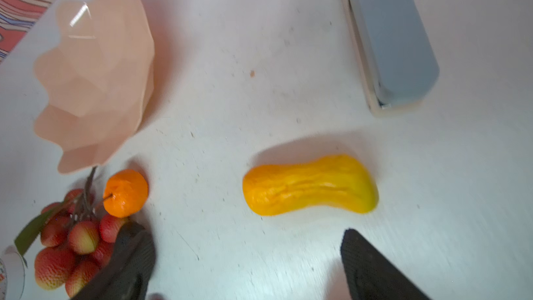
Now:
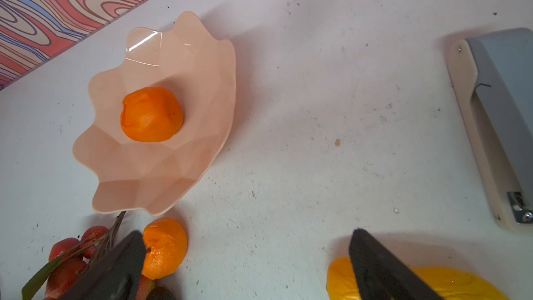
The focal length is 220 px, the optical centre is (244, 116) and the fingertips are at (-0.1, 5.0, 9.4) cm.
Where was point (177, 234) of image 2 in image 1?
[134, 179]
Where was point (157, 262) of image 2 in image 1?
[120, 203]
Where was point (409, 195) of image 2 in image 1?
[308, 105]
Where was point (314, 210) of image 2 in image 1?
[238, 136]
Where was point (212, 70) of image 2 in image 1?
[139, 30]
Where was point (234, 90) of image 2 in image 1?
[153, 44]
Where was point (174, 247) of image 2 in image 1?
[132, 189]
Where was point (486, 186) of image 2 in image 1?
[363, 83]
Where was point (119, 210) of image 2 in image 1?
[83, 169]
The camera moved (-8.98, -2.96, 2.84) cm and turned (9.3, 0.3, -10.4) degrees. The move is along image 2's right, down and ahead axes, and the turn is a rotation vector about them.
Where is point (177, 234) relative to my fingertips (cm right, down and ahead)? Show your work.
Match in image 1: (134, 179)
Lens distortion: small
With the camera's turn undone = (134, 179) rotated by (-9.3, -0.3, 10.4) degrees = (113, 197)
Shift in x = 113 - 177 = -64 px
Pixels from centre = 113 - 244 = -131 px
Depth = (focal length × move right - pixels from centre × move ahead) / shift = (220 × (-8.98) - (-131) × 2.84) / (-64) = (-1975.6 - (-372.04)) / (-64) = -1603.56 / (-64) = 25.1 cm
Right of the camera ≈ -7.7 cm
Down from the camera ≈ 12.6 cm
From the fingertips = (right, down, depth) - fingertips = (-7.7, 12.6, 25.1) - (-0.1, 5.0, 9.4) = (-7.6, 7.6, 15.7) cm
Between the fingers? no
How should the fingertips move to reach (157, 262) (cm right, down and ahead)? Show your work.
Match in image 1: (120, 203)
Lens distortion: small
With the camera's turn undone = (120, 203) rotated by (-9.3, -0.3, 10.4) degrees = (91, 221)
Shift in x = 91 - 157 = -66 px
Pixels from centre = 91 - 244 = -153 px
Depth = (focal length × move right - pixels from centre × move ahead) / shift = (220 × (-8.98) - (-153) × 2.84) / (-66) = (-1975.6 - (-434.52)) / (-66) = -1541.08 / (-66) = 23.3 cm
Right of the camera ≈ -9.3 cm
Down from the camera ≈ 14.6 cm
From the fingertips = (right, down, depth) - fingertips = (-9.3, 14.6, 23.3) - (-0.1, 5.0, 9.4) = (-9.2, 9.6, 13.9) cm
Between the fingers? no
